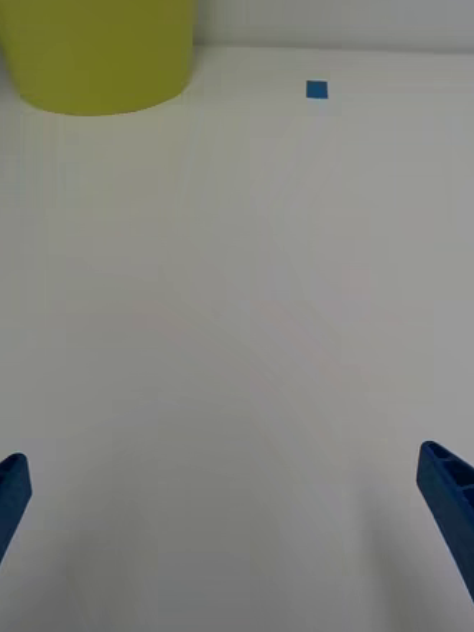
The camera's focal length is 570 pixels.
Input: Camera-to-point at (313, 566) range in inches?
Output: 7.7 inches.
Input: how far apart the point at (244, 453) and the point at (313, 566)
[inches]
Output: 2.0 inches.
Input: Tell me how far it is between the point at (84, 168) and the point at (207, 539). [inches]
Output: 10.9 inches.
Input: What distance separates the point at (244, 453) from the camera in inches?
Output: 9.0 inches.
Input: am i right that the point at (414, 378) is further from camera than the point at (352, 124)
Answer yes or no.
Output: No.
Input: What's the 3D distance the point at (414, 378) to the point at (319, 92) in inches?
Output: 12.6 inches.
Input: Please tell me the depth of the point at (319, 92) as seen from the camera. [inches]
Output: 19.3 inches.
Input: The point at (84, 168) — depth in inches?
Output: 15.2 inches.
